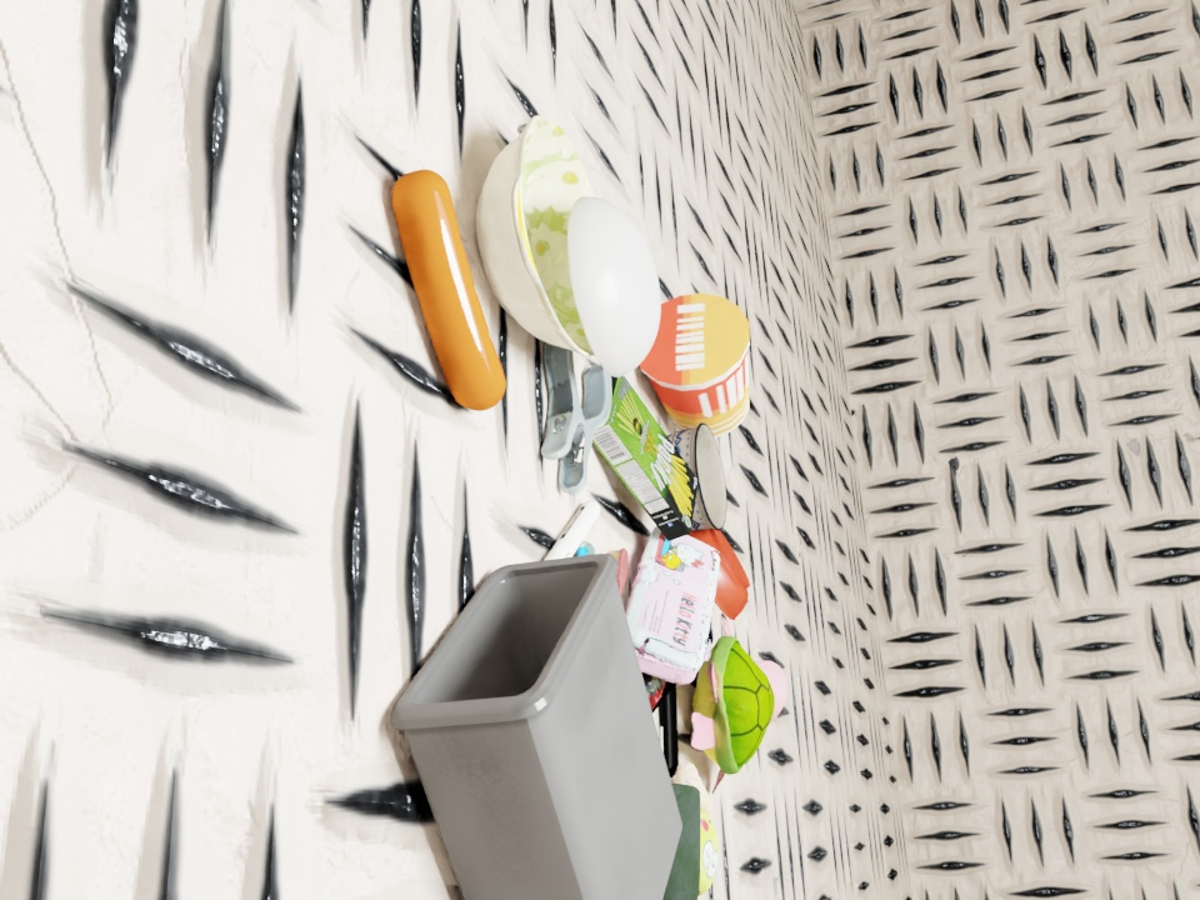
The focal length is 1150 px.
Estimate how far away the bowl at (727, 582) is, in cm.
125.7
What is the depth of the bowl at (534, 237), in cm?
91.2
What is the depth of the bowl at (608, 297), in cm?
93.8
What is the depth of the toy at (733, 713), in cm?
121.0
